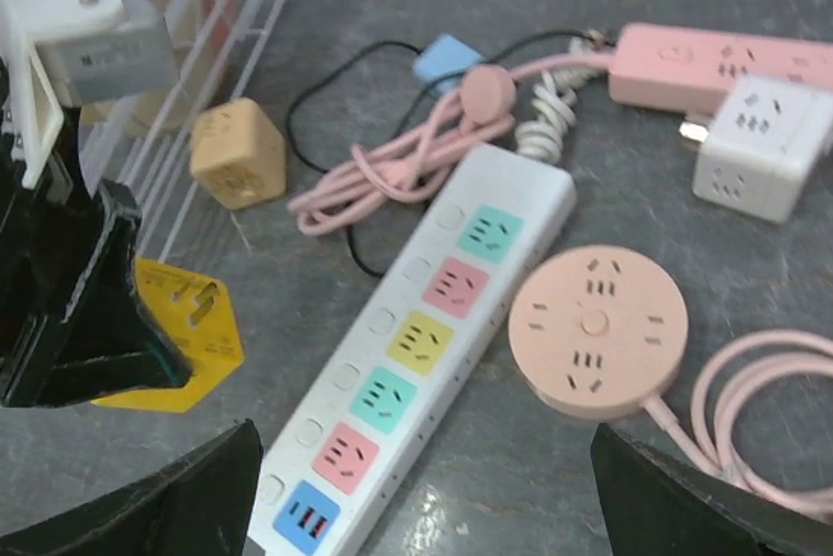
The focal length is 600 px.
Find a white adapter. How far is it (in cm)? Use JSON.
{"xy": [771, 132], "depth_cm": 31.8}
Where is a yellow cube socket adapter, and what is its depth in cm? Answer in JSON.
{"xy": [188, 303], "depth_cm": 32.1}
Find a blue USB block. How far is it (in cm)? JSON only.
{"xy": [447, 56], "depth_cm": 44.8}
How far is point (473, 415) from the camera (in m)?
0.375
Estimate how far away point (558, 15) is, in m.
0.463
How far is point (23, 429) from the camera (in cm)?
48.7
